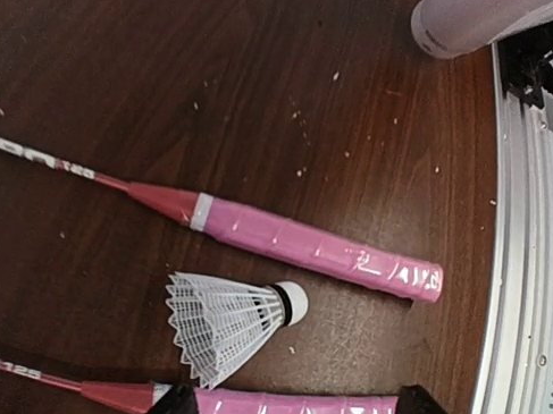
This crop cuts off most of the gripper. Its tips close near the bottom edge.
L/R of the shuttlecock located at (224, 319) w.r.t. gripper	Left
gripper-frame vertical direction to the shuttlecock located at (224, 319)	Down
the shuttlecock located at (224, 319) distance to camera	17.5 cm
